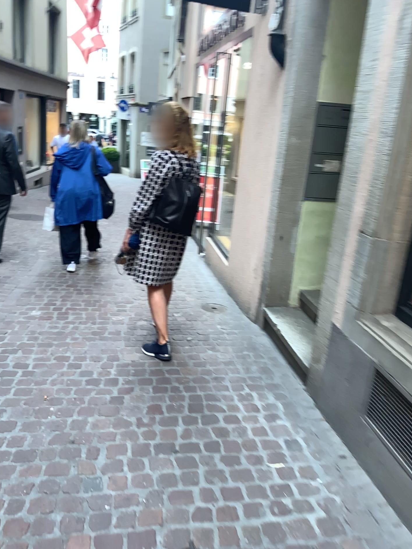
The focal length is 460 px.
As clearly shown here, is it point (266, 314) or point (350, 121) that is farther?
point (266, 314)

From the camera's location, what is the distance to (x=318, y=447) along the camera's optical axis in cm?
225

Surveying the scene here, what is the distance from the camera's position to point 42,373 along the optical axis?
2.78m

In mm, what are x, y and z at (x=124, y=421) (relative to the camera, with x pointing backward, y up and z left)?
(-2355, -743, 412)

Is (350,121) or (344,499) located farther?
(350,121)

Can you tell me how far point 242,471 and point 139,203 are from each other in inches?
64.7

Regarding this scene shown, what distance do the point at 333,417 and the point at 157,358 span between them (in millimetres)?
1198

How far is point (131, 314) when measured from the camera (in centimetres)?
392

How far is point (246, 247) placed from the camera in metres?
4.12

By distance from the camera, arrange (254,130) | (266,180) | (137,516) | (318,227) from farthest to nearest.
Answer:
1. (254,130)
2. (266,180)
3. (318,227)
4. (137,516)

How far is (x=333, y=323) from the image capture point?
241cm

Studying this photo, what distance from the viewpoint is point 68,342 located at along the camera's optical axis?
10.6ft

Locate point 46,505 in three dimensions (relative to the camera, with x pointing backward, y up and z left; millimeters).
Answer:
(-1771, -881, 607)

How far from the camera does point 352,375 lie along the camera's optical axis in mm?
2219

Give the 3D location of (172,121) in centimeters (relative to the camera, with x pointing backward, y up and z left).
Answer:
(-287, 95, 21)

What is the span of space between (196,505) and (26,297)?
288cm

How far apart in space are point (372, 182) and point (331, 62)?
143cm

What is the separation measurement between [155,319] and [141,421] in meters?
0.83

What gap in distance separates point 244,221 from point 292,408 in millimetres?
2036

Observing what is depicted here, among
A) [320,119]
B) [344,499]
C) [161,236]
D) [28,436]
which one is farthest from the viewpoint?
[320,119]

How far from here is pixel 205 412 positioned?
8.16 feet

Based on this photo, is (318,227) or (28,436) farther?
(318,227)

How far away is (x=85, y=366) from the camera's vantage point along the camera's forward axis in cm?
290
